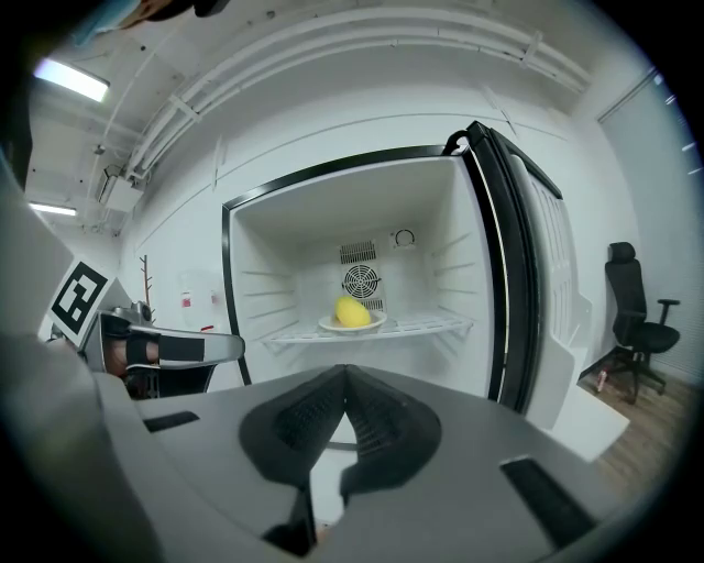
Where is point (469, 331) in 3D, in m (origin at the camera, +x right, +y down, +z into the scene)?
(0.189, 0.077, 0.220)

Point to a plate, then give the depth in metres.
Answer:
(377, 321), 0.248 metres

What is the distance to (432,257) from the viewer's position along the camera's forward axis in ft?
1.149

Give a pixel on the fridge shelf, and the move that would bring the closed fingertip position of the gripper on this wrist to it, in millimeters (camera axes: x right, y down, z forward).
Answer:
[441, 327], offset (148, 14, 118)

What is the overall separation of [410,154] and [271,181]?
212 millimetres

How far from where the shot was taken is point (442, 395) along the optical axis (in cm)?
6.3

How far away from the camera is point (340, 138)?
87.3 centimetres

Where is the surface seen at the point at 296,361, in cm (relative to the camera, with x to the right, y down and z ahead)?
(-12.5, 19.5, 37.6)

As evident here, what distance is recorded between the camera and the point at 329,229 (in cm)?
38.6

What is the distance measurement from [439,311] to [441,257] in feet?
0.394

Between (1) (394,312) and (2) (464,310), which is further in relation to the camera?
(1) (394,312)

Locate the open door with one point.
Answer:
[526, 275]

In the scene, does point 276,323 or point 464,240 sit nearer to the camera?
point 464,240

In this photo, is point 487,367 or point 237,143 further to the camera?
point 237,143

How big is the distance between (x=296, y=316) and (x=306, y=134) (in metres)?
1.274

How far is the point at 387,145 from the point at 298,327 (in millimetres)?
1073

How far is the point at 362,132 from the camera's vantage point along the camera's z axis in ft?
2.762

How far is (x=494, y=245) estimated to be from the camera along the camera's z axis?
6.45 inches

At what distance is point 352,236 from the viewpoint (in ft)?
1.356

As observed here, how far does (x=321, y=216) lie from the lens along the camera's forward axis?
0.318 metres
